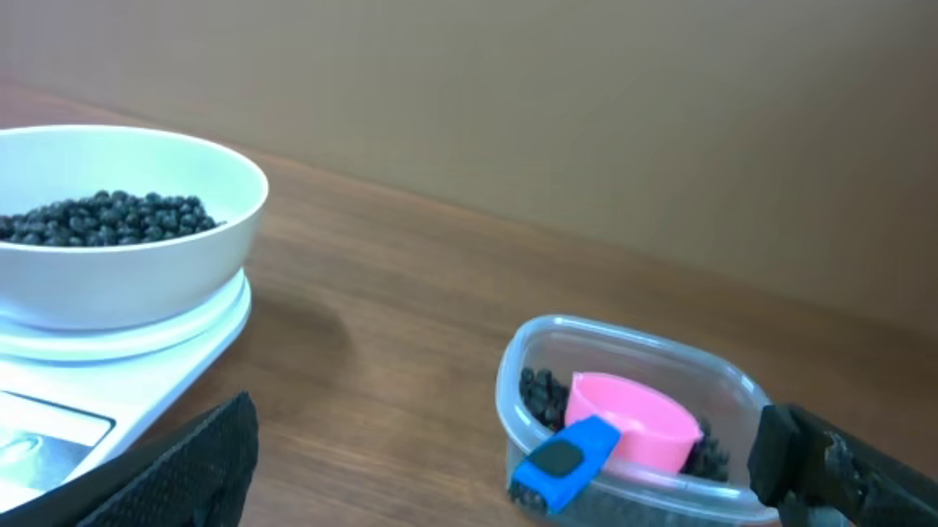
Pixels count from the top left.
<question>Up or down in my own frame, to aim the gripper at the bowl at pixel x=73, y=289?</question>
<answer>In the gripper's own frame, the vertical direction toward the bowl at pixel x=73, y=289 is down.</answer>
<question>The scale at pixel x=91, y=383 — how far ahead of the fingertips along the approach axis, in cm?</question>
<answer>Estimated 13.8 cm.</answer>
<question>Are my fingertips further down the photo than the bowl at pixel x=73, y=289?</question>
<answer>Yes.</answer>
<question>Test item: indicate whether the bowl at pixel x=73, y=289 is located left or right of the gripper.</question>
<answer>Hmm, left.</answer>
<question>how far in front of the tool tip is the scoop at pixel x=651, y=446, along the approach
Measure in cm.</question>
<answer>Around 12.5 cm to go.</answer>
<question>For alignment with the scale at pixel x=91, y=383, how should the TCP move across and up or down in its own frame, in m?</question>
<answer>Move 0.217 m to the left and 0.110 m down.</answer>
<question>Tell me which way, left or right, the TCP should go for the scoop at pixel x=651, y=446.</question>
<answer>Confirmed: right.</answer>
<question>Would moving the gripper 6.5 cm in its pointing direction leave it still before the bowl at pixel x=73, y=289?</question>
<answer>yes</answer>
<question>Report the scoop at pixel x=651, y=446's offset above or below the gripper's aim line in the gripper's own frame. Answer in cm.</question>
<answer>The up/down move of the end effector in its own frame that lines it up with the scoop at pixel x=651, y=446 is 13.6 cm down.</answer>
